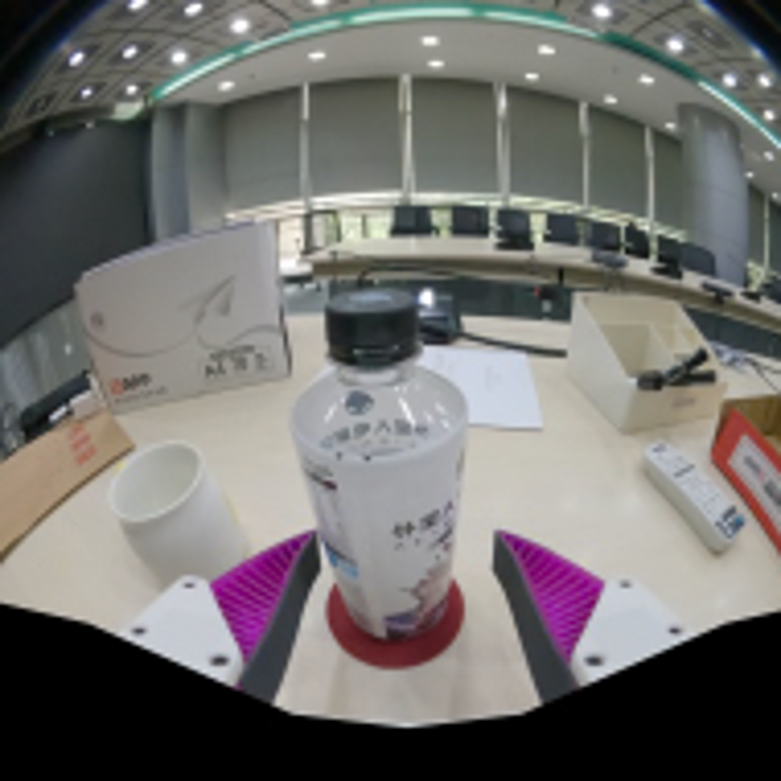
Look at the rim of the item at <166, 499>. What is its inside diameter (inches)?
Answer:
3 inches
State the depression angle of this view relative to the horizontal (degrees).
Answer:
29 deg
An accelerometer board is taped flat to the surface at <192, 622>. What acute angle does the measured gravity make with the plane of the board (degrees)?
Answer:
65 deg
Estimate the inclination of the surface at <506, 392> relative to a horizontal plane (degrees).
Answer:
1 deg
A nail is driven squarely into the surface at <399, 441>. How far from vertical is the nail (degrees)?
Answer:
39 deg
